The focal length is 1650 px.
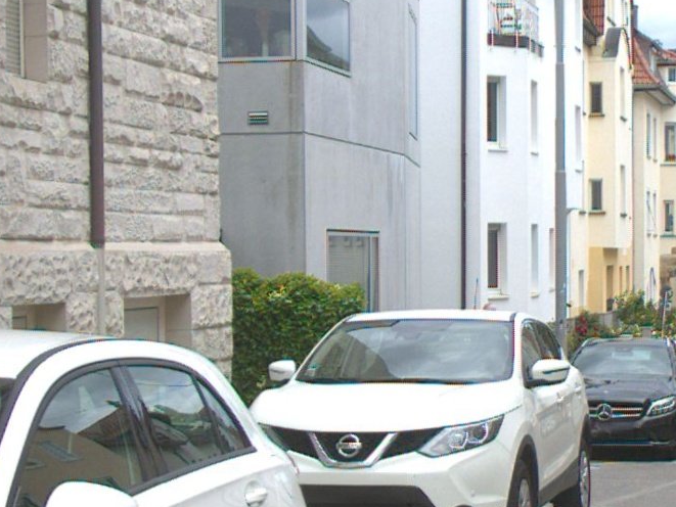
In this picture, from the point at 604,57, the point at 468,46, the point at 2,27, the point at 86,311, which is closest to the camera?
the point at 2,27

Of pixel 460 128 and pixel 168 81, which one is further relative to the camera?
pixel 460 128

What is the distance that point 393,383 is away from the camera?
10.3 metres

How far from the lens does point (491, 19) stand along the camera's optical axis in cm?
3713

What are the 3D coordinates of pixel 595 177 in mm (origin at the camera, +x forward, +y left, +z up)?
(55884, -8777, 2488)

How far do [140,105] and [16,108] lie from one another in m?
2.11

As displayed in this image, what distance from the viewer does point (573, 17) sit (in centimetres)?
4643

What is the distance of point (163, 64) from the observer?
48.0ft

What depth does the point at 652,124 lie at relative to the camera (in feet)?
234

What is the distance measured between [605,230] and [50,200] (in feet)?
146

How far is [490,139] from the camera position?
1601 inches

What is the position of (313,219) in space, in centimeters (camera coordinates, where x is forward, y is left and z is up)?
(2276, 33, 45)

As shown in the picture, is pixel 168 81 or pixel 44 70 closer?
pixel 44 70

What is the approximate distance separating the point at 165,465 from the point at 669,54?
232ft

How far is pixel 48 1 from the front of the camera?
12.8m

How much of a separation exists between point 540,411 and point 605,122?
46.3 m

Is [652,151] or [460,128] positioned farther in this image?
[652,151]

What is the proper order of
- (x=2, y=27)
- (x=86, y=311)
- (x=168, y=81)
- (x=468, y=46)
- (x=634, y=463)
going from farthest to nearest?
(x=468, y=46) > (x=634, y=463) > (x=168, y=81) > (x=86, y=311) > (x=2, y=27)

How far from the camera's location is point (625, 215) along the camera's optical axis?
58555 mm

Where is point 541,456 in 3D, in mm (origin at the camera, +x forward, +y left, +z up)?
(10417, -1293, -1231)

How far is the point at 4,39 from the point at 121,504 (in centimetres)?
816

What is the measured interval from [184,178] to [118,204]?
54.4 inches

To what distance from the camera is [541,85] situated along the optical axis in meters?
39.3
